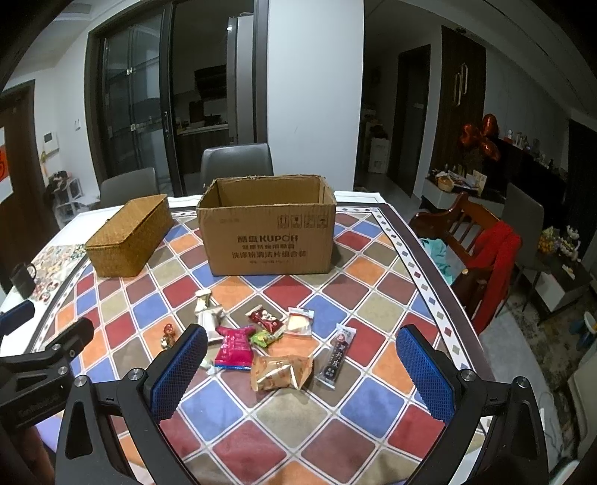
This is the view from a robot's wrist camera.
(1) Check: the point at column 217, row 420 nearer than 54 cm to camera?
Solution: Yes.
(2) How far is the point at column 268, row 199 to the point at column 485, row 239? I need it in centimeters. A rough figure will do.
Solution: Going straight from the point at column 268, row 199 to the point at column 485, row 239 covers 68 cm.
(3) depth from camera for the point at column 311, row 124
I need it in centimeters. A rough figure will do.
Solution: The z-distance from the camera to the point at column 311, row 124 is 129 cm.
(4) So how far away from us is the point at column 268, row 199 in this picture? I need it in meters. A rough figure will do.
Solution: The camera sees the point at column 268, row 199 at a depth of 0.49 m.
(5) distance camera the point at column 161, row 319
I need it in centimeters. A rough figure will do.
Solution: In this image, the depth of the point at column 161, row 319 is roughly 34 cm.
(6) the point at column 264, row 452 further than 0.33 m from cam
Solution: No.
